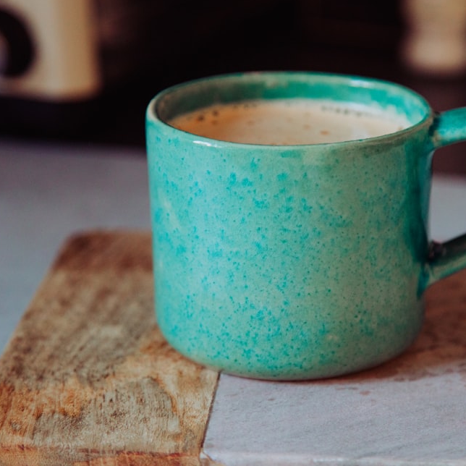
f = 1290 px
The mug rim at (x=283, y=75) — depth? 44.7 centimetres.
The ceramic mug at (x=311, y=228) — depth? 38.4 centimetres.
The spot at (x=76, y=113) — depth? 62.9 centimetres.
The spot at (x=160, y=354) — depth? 41.9 centimetres.
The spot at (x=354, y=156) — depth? 38.1 centimetres.
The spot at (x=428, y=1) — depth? 74.1 centimetres.
